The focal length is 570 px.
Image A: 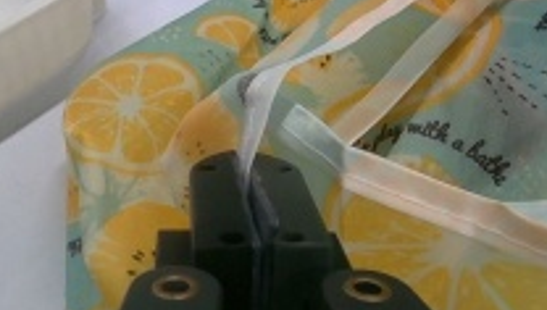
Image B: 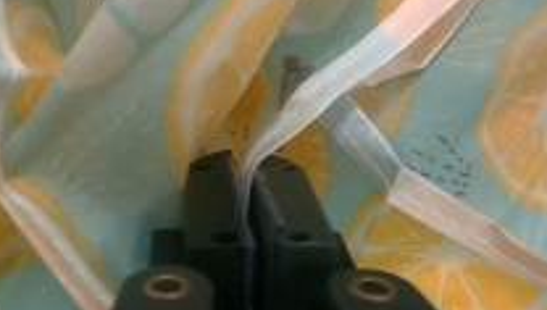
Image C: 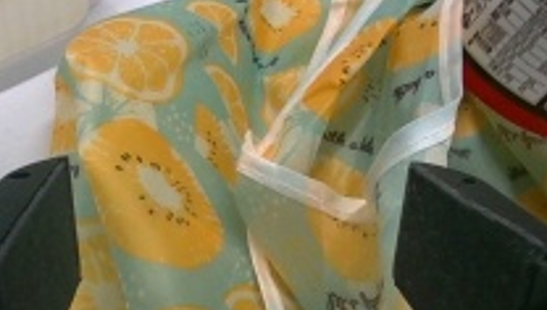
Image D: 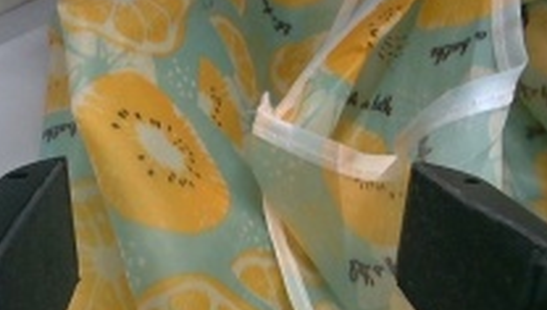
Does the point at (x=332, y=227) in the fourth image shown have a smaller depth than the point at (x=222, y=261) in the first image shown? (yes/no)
no
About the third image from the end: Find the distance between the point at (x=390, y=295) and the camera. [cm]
about 7.5 centimetres
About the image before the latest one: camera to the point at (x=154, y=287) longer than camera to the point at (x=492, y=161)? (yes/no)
no
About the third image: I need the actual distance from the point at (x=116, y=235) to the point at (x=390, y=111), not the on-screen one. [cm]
about 9.0 centimetres
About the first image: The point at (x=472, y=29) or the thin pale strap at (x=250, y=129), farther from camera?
the point at (x=472, y=29)
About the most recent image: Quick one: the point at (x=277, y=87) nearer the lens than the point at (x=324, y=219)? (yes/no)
no
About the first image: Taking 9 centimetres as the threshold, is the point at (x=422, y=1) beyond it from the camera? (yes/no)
yes
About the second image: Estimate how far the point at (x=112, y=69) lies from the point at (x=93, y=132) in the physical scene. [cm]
about 1.0 centimetres
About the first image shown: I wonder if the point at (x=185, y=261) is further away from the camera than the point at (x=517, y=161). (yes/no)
no
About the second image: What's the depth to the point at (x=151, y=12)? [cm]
about 8.8 centimetres
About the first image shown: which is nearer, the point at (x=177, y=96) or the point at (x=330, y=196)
the point at (x=330, y=196)
